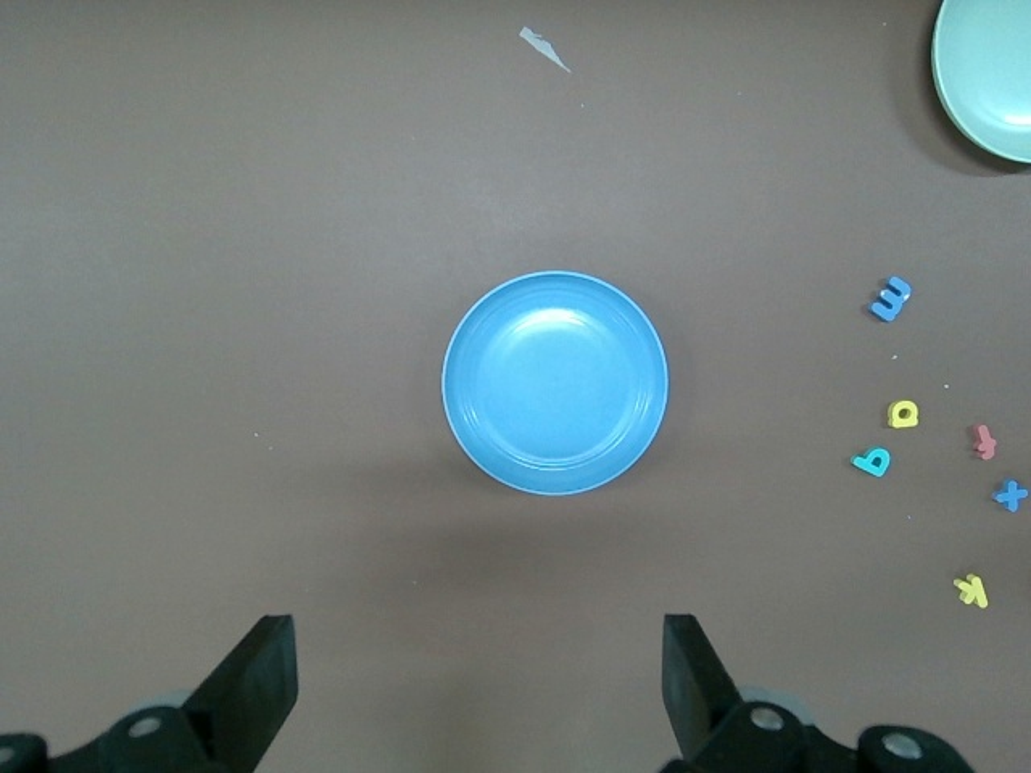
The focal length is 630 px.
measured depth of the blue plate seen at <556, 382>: 56.5 cm.
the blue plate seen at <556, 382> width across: 19.7 cm.
